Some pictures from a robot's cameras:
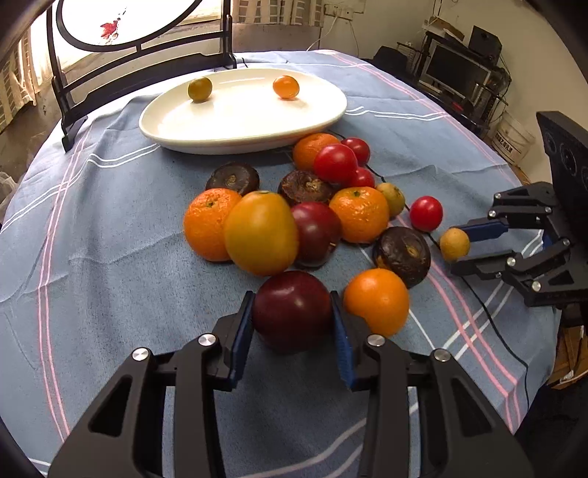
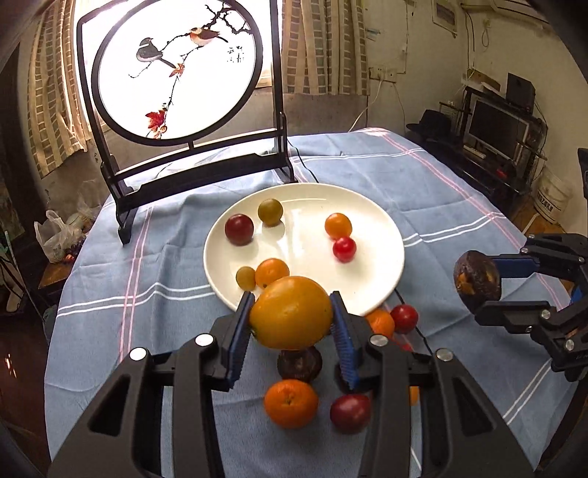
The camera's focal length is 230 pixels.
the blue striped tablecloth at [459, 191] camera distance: 40.1 centimeters
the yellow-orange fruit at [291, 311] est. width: 3.8 centimeters
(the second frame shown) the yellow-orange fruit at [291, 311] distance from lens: 9.3 centimeters
